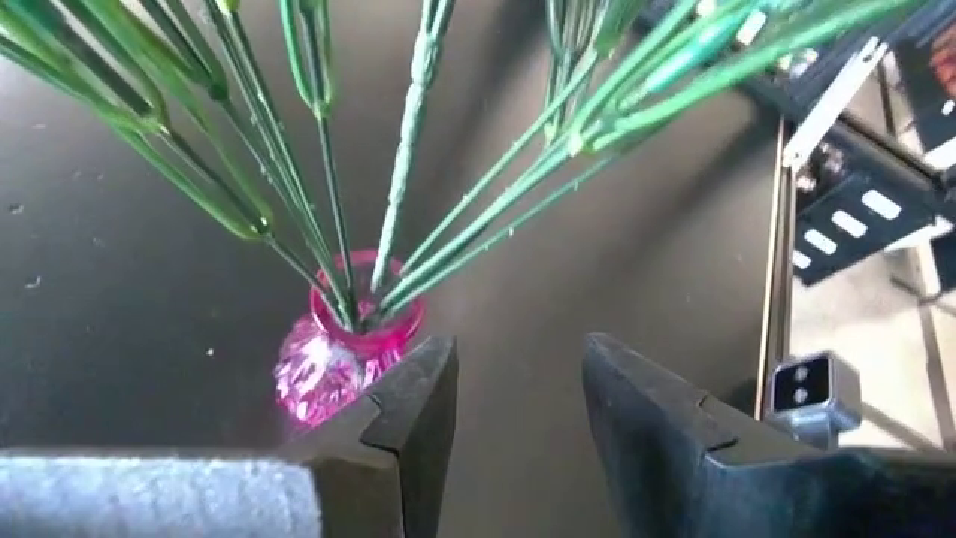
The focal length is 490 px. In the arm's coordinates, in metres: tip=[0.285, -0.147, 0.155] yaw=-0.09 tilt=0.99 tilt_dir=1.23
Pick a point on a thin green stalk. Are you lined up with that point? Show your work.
Thin green stalk: at (493, 171)
Where the gripper would land, going straight down: (385, 483)
Error right in the image ~ 0.048 m
Error up in the image ~ 0.202 m
Image right, in the arm's axes = (cos(yaw), sin(yaw)) = (cos(-0.09), sin(-0.09)) = (0.996, -0.090)
Image up, in the arm's axes = (-sin(yaw), cos(yaw)) = (0.090, 0.996)
Move = error right * image right + error up * image up = 0.048 * (0.996, -0.090) + 0.202 * (0.090, 0.996) = (0.066, 0.197) m
Target = tip + move = (0.285, -0.147) + (0.066, 0.197) = (0.351, 0.050) m
Distance to move = sqrt(0.066**2 + 0.197**2) = 0.208 m
Lined up (within 0.02 m)? 0.208 >= 0.02, so no
